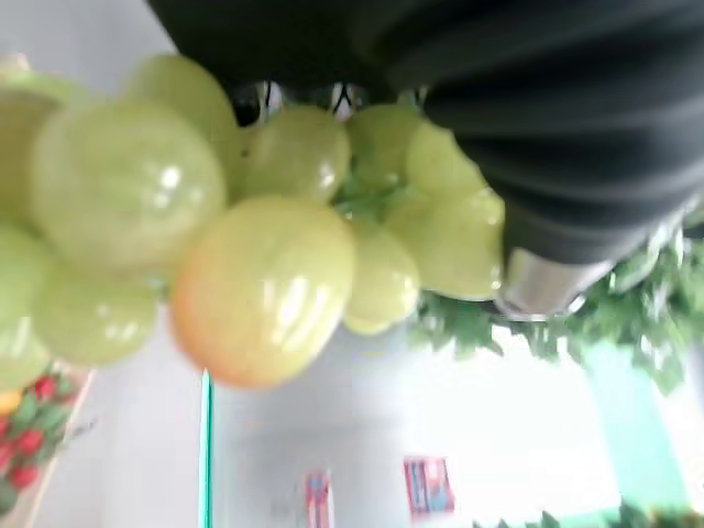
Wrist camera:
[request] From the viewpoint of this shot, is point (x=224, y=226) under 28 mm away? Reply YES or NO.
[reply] NO
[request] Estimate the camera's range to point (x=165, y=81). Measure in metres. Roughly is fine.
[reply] I'd say 0.07 m.
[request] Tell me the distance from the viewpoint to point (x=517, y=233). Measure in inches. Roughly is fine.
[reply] I'd estimate 3 in.
